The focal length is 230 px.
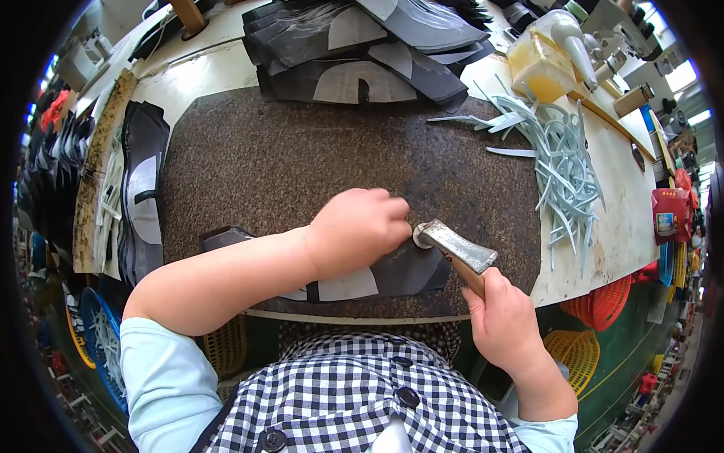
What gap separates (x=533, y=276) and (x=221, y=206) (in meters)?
0.489

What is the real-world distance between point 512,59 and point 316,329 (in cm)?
65.4

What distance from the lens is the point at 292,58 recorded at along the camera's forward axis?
242 millimetres

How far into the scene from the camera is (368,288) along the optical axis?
0.908ft

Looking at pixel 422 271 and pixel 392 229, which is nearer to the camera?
pixel 392 229

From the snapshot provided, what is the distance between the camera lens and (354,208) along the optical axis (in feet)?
0.704

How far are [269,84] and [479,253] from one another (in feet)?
1.176

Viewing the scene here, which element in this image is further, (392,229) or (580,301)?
(580,301)

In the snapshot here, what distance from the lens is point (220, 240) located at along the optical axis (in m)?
0.272

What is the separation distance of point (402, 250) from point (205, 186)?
11.83 inches

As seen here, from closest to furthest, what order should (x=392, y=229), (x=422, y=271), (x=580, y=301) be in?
(x=392, y=229) < (x=422, y=271) < (x=580, y=301)

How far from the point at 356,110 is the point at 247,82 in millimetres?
221

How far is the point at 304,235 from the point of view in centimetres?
21.9

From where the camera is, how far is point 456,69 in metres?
0.293

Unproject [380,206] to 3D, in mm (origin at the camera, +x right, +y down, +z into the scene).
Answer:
(17, -18, 218)

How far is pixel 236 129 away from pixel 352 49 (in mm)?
206

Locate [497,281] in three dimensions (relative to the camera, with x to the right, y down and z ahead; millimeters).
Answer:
(137, 56, 203)

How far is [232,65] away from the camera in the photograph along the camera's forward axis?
0.331m

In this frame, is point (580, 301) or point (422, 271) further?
point (580, 301)

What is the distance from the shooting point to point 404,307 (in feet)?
0.937

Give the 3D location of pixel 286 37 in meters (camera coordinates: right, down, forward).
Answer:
(-0.108, -0.260, 0.230)

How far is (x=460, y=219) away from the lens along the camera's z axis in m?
0.296

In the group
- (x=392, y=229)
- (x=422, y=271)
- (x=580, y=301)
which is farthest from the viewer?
(x=580, y=301)
